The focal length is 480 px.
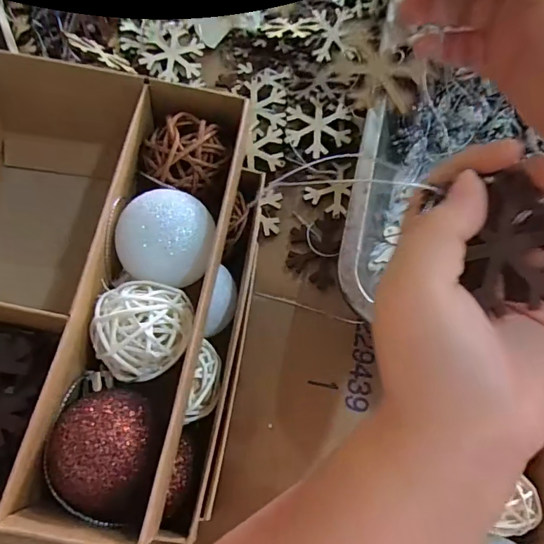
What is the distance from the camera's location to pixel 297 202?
36.5cm

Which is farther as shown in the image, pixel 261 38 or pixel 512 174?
pixel 261 38

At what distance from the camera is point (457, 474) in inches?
6.44

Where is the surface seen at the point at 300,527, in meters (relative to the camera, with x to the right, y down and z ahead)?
(0.012, 0.106, 0.198)

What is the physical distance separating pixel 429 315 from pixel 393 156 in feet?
0.811

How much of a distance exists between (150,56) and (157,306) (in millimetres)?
313

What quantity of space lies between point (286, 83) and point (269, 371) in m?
0.240

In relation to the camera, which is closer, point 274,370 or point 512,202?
point 512,202

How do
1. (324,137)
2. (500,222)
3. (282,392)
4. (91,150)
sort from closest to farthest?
(500,222) < (91,150) < (282,392) < (324,137)

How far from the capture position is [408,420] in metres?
0.170

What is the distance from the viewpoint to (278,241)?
352 millimetres

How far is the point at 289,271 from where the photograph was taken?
1.129 feet

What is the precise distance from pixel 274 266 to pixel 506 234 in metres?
0.189

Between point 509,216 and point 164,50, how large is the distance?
1.106ft

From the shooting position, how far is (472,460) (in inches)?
6.45

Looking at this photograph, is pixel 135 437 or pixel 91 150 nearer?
pixel 135 437

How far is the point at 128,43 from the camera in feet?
1.337

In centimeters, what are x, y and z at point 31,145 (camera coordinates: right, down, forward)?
(-11.1, -5.9, 22.0)

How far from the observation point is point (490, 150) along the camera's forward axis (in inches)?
7.24

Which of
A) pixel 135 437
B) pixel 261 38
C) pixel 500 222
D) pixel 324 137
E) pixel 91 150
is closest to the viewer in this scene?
pixel 135 437

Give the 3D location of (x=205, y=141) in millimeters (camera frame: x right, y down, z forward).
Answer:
(-26, -52, 189)

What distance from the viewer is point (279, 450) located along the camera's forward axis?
29.2 cm

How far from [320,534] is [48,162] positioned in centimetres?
20.0
